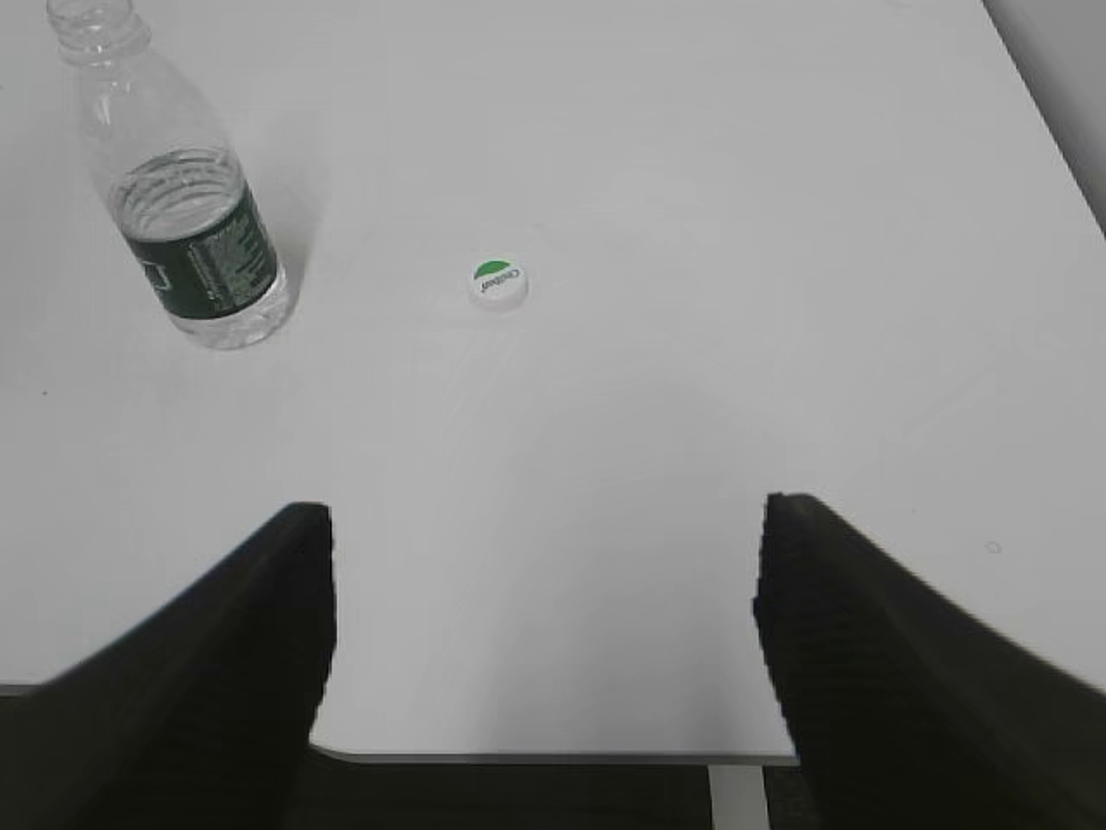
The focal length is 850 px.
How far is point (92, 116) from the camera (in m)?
0.32
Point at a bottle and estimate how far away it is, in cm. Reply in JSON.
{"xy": [163, 163], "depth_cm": 33.5}
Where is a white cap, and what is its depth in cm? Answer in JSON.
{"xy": [496, 286], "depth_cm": 43.1}
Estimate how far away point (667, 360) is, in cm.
41.6
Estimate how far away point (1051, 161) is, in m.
0.51
